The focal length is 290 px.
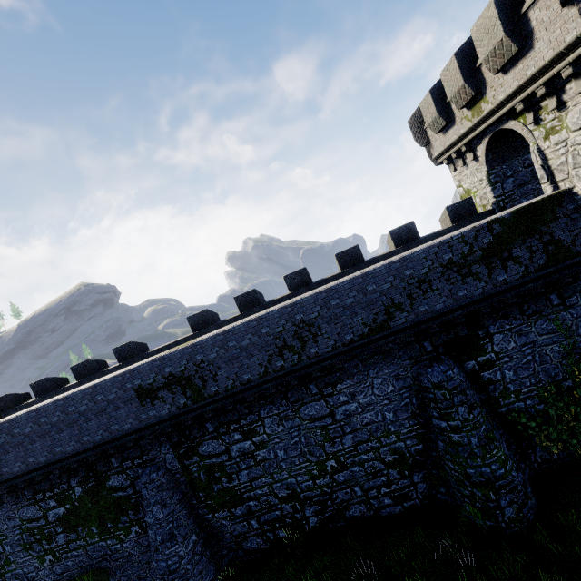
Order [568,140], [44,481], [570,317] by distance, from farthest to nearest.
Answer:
1. [44,481]
2. [570,317]
3. [568,140]

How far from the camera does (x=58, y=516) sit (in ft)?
46.3

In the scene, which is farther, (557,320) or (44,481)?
(44,481)

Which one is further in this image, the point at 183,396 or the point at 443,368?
the point at 183,396

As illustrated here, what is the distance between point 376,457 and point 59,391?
1813 centimetres

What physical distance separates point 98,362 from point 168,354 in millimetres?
8901

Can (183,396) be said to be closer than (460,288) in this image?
No

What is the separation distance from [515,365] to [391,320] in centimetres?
533

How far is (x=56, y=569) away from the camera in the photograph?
569 inches

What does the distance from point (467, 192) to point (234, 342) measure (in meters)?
15.0

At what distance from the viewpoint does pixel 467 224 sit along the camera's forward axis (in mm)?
14406

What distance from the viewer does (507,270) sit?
1072 centimetres

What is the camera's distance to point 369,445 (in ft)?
40.7

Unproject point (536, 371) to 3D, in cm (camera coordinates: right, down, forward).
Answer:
(976, 322, 1150)

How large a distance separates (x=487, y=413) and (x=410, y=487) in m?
4.54

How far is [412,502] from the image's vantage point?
12.5m

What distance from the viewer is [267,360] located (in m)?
11.9

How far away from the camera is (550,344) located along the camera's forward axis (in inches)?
447

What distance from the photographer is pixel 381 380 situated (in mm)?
12062

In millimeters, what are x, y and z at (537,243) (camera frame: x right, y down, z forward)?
(8968, -1695, 10531)

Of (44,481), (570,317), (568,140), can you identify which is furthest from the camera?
(44,481)

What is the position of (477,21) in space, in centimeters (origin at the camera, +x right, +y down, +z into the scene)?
(643, -923, 996)

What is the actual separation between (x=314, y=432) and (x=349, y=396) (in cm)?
222
